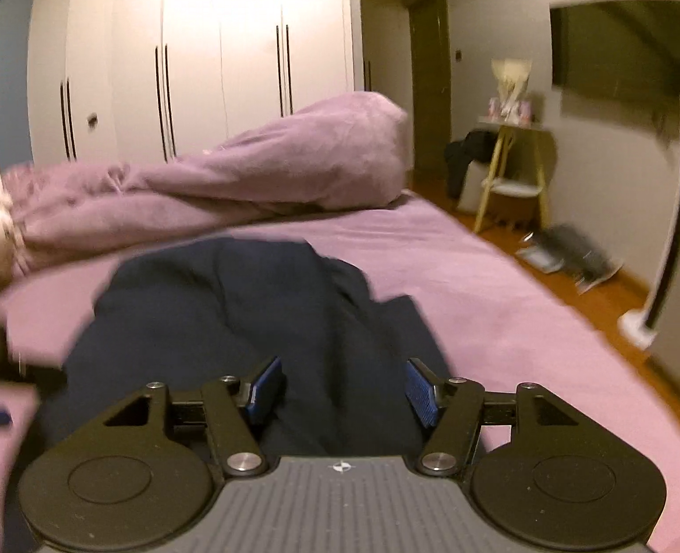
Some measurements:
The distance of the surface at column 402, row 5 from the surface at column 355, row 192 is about 12 ft.
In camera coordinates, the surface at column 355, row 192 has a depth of 2 ft.
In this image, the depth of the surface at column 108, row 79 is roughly 5 ft.
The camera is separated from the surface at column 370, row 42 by 10 ft.
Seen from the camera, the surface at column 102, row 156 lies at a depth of 6 ft.
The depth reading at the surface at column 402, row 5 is 9 ft.
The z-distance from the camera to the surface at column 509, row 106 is 5 ft.
